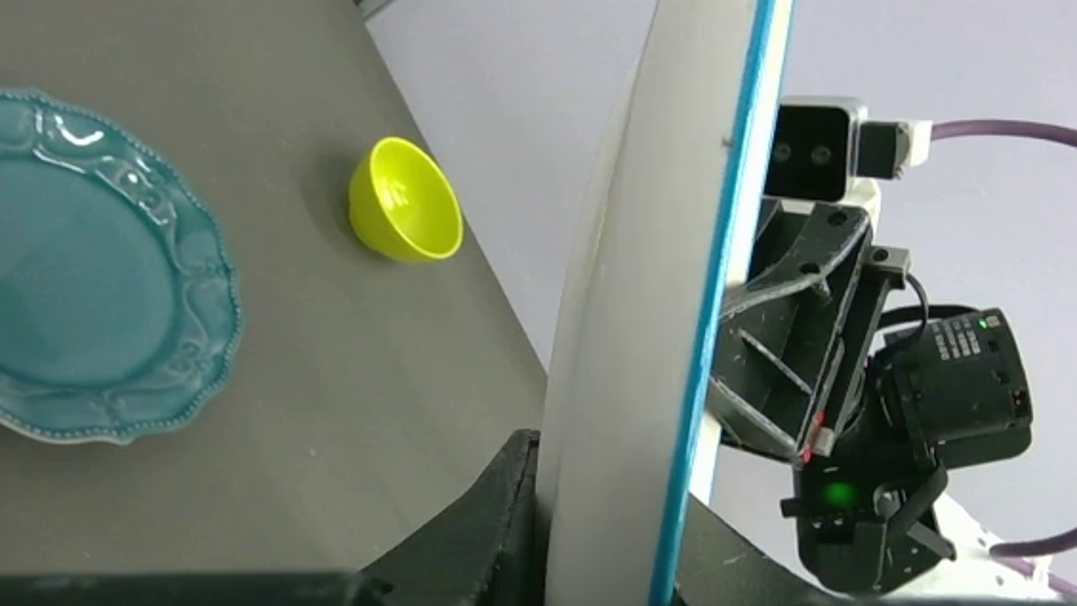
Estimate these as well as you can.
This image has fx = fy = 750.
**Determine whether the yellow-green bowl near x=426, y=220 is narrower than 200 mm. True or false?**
True.

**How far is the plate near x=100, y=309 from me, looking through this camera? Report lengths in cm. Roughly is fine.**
42 cm.

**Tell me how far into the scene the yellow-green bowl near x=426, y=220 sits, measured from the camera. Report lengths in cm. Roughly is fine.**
68 cm.

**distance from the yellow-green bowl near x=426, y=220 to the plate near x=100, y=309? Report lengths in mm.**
308 mm.

